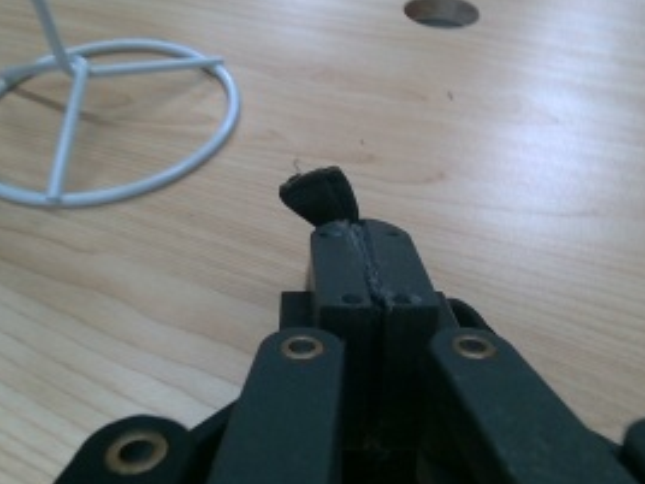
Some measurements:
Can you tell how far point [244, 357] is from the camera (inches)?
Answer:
It's 6.9 in away.
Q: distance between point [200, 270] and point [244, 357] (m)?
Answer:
Around 0.042 m, point to point.
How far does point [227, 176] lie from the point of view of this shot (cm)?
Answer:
That's 23.5 cm.
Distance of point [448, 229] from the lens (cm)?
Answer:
I'd estimate 21.5 cm.
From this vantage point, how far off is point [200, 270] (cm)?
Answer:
Point [200, 270] sits about 19.9 cm away.
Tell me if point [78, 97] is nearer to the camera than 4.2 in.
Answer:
Nope
